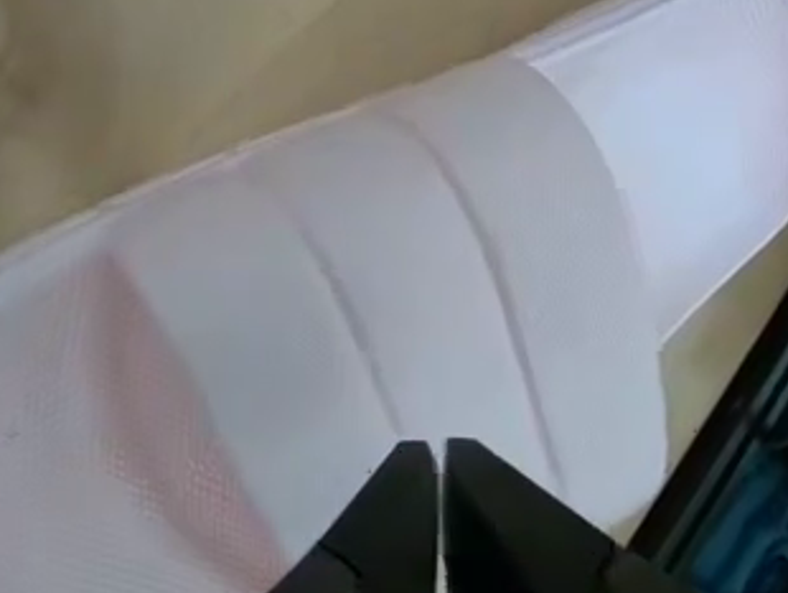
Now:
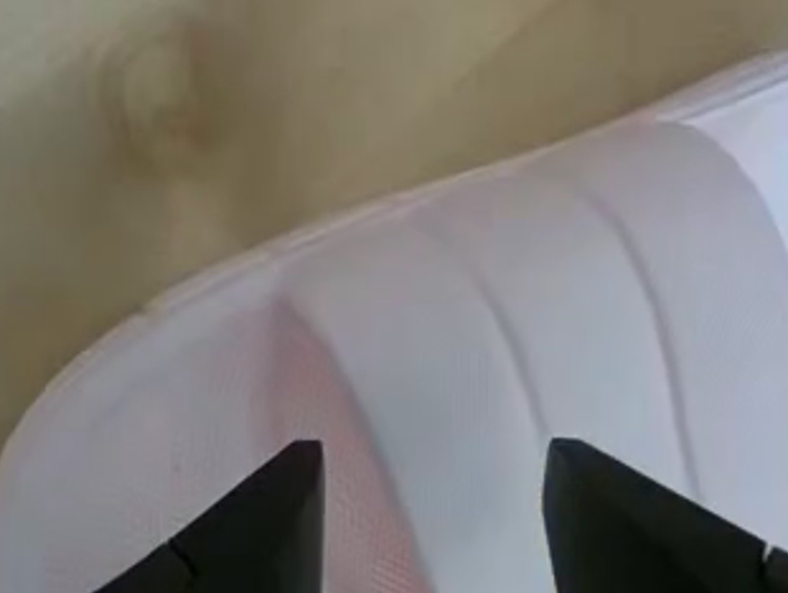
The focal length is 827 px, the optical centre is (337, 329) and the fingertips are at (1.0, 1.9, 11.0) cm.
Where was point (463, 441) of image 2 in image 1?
[300, 405]
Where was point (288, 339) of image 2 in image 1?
[121, 299]
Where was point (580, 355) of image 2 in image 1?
[417, 310]
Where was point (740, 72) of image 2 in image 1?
[597, 9]
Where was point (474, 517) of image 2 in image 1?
[318, 483]
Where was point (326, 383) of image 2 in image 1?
[157, 346]
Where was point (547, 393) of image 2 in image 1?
[384, 351]
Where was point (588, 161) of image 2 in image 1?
[420, 106]
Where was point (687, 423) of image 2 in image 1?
[536, 384]
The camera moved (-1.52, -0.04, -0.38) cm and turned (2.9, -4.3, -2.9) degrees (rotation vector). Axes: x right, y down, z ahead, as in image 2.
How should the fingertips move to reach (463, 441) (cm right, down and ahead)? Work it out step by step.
Same point in image 1: (300, 405)
Lens distortion: small
With the camera's turn undone = (300, 405) rotated by (-2.9, 4.3, 2.9) degrees = (357, 447)
Parallax in x = 357 - 463 = -106 px
Pixels from centre = 357 - 337 = 20 px
Depth = (focal length × move right - pixels from centre × move ahead) / parallax = (827 × (-1.52) - 20 × (-0.38)) / (-106) = (-1257.04 - (-7.6)) / (-106) = -1249.44 / (-106) = 11.8 cm
Right of the camera = (x - centre x) × depth / focal length = (463 - 337) × 11.8 / 827 = 1.8 cm
Down from the camera = (y - centre y) × depth / focal length = (441 - 329) × 11.8 / 827 = 1.6 cm
Offset = (right, down, depth) - fingertips = (1.8, 1.6, 11.8) - (1.0, 1.9, 11.0) = (0.8, -0.3, 0.8) cm
Would the fingertips close on that exact spot? maybe
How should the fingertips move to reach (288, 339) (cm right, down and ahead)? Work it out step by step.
Same point in image 1: (121, 299)
Lens distortion: small
With the camera's turn undone = (121, 299) rotated by (-2.9, 4.3, 2.9) degrees = (187, 332)
Parallax in x = 187 - 288 = -101 px
Pixels from centre = 187 - 337 = -150 px
Depth = (focal length × move right - pixels from centre × move ahead) / parallax = (827 × (-1.52) - (-150) × (-0.38)) / (-101) = (-1257.04 - 57) / (-101) = -1314.04 / (-101) = 13.0 cm
Right of the camera = (x - centre x) × depth / focal length = (288 - 337) × 13.0 / 827 = -0.8 cm
Down from the camera = (y - centre y) × depth / focal length = (339 - 329) × 13.0 / 827 = 0.2 cm
Offset = (right, down, depth) - fingertips = (-0.8, 0.2, 13.0) - (1.0, 1.9, 11.0) = (-1.8, -1.7, 2.0) cm
Would the fingertips close on that exact spot? no
